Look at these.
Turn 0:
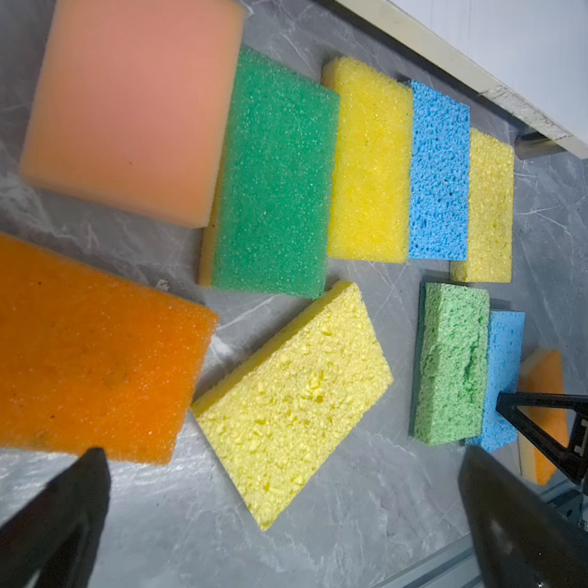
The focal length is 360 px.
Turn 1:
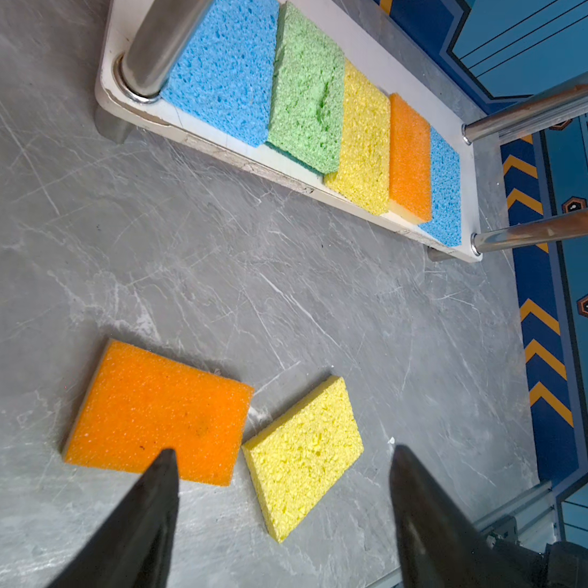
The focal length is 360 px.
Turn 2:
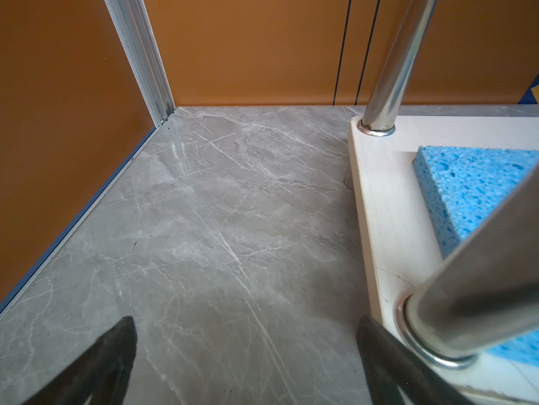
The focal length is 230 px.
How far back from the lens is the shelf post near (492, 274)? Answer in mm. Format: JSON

{"estimate_mm": 61}

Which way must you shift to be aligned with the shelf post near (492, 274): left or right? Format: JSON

{"estimate": "right"}

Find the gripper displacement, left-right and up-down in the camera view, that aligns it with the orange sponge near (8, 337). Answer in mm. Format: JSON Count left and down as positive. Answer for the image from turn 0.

{"left_mm": 99, "down_mm": -7}

